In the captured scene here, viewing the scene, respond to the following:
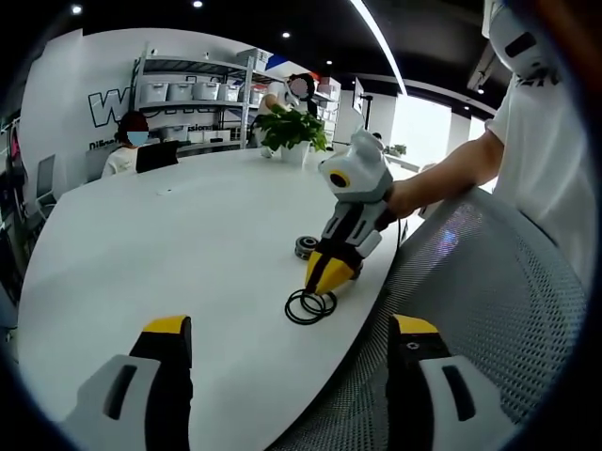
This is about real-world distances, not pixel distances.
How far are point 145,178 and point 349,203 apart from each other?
79.7cm

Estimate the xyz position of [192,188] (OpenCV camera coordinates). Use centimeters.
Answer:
(-31.8, -12.2, 54.0)

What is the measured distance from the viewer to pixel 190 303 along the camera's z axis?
0.655 ft

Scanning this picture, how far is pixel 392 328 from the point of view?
0.092 metres

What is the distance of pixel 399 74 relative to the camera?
286.5 cm

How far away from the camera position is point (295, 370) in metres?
0.149

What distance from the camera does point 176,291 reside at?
0.685 feet

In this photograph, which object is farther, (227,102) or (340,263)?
(227,102)

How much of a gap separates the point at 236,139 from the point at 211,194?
2631 millimetres

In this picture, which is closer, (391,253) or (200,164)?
(391,253)

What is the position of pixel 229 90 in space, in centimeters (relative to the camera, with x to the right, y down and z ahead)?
(-84.5, -174.8, 198.1)

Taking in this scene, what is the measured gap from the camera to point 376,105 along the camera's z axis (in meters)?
4.612

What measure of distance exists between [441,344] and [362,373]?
12.3 centimetres

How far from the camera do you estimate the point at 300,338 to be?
0.598ft

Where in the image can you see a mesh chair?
[470,311]

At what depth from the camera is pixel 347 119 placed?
500.2 cm

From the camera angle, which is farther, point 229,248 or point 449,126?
point 449,126

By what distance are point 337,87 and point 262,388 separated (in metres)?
5.617
